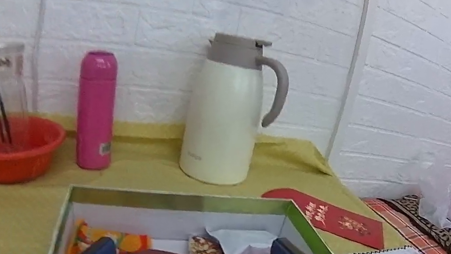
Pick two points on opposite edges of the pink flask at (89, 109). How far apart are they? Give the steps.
Physical size ≈ 6.0 cm
Opposite edges: (77, 108), (113, 111)
Apparent size = √((113 − 77)² + (111 − 108)²) = 36 px
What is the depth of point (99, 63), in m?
0.485
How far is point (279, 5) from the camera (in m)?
0.593
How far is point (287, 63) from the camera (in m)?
0.650
